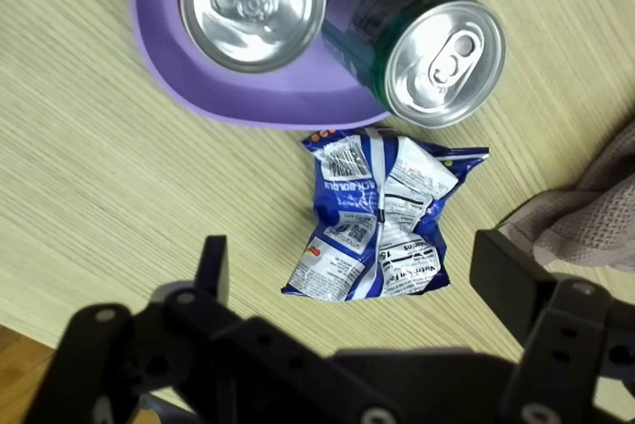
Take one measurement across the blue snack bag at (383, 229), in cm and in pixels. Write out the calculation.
Real size ≈ 10.8 cm
Endpoints: (374, 296), (396, 138)
Size in the image = √((396 − 374)² + (296 − 138)²) = 160 px
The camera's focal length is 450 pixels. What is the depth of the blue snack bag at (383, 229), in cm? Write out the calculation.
Depth = focal length × real size / size in the image = 450 × 10.8 / 160 = 30.4 cm
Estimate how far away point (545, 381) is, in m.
0.076
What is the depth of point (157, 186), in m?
0.330
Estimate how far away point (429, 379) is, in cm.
8.6
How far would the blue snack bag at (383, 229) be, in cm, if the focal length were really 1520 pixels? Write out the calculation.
Depth = focal length × real size / size in the image = 1520 × 10.8 / 160 = 102.6 cm
